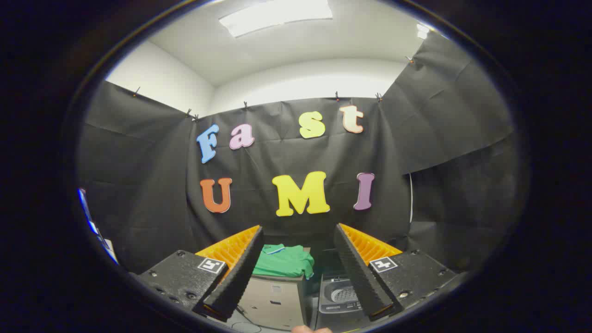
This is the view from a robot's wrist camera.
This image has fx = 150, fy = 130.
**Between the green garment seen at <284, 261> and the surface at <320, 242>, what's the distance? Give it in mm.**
From the green garment seen at <284, 261> to the surface at <320, 242> it is 509 mm.

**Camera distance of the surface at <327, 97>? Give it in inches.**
In this image, the depth of the surface at <327, 97> is roughly 43.2 in.

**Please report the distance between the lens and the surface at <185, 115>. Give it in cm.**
The range from the camera to the surface at <185, 115> is 112.2 cm.

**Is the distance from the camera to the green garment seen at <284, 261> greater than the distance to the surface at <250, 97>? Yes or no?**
no

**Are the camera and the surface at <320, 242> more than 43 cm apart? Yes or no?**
yes

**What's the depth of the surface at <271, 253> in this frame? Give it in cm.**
The camera sees the surface at <271, 253> at a depth of 52.4 cm.

